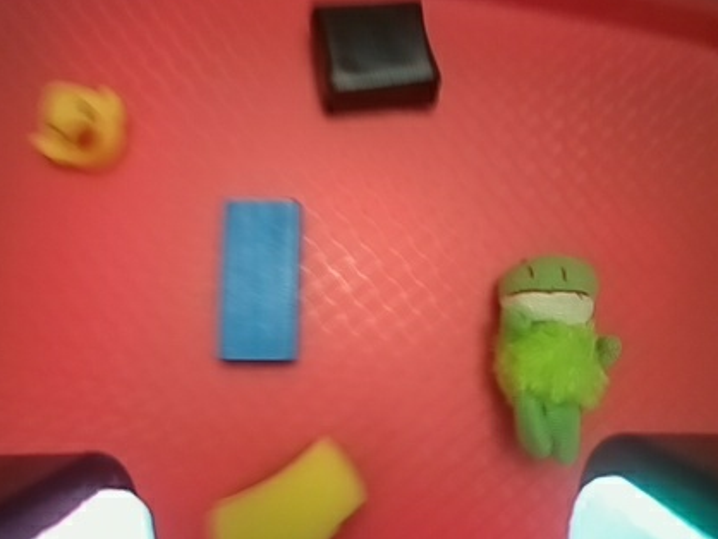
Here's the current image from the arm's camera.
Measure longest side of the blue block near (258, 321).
6.2 cm

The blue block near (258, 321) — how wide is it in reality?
2.9 cm

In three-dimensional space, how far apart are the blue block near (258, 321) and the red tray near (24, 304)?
9.6 cm

